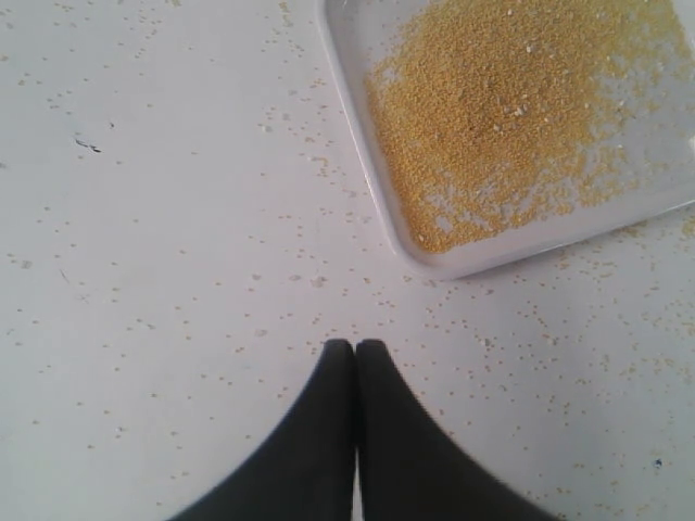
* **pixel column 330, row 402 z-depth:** 88 mm
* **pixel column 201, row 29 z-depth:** 310 mm
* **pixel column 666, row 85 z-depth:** 348 mm
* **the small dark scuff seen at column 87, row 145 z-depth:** 287 mm
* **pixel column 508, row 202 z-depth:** 318 mm
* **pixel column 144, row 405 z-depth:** 268 mm
